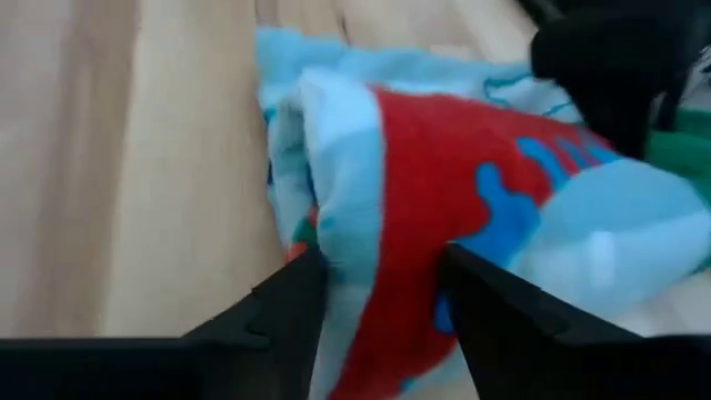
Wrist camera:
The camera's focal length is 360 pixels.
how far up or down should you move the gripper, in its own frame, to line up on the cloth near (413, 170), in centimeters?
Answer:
up 2.7
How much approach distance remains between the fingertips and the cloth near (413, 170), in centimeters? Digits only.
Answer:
0.5
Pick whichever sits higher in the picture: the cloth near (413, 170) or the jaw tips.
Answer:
The cloth near (413, 170).
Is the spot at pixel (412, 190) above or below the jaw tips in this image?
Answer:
Above.
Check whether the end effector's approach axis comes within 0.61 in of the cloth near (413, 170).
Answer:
No.
